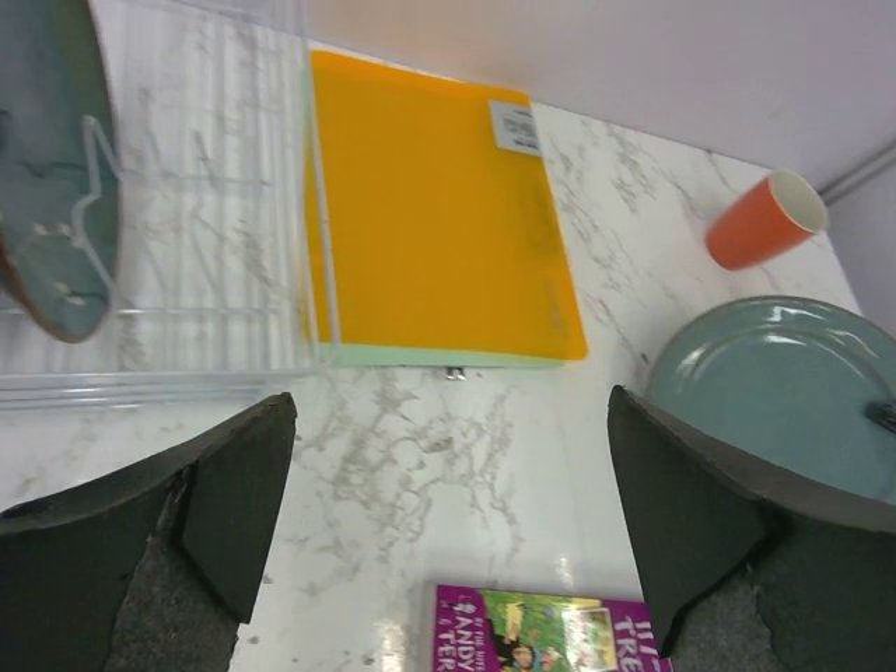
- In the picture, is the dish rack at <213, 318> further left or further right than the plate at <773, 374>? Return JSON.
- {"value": "left"}
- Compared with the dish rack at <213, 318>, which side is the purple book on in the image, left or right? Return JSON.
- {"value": "right"}
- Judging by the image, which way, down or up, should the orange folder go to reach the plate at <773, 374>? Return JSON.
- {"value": "down"}
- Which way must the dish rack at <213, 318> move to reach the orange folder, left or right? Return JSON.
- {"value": "right"}
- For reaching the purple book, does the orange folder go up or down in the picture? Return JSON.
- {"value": "down"}
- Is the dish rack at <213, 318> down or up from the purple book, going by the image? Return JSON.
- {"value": "up"}
